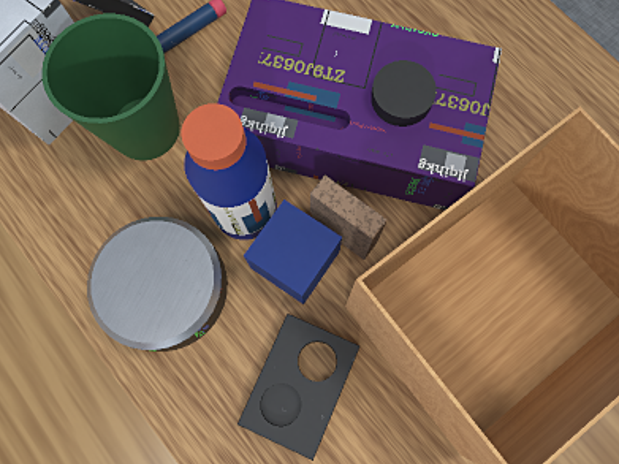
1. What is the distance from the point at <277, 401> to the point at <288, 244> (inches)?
3.9 inches
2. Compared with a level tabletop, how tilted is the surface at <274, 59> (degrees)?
0°
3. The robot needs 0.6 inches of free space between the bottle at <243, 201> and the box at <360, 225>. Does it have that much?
Yes
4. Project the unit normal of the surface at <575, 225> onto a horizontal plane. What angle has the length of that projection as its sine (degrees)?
90°
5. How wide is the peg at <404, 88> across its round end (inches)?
1.6 inches
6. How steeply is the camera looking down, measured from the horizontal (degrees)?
76°
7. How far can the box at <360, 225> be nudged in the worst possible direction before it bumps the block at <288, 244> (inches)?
0.2 inches
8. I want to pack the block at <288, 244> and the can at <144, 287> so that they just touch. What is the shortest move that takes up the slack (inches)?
0.6 inches
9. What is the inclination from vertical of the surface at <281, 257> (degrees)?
90°
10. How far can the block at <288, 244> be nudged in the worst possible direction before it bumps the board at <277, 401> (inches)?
0.4 inches
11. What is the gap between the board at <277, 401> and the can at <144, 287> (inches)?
1.6 inches
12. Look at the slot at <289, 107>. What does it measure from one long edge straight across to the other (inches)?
0.5 inches
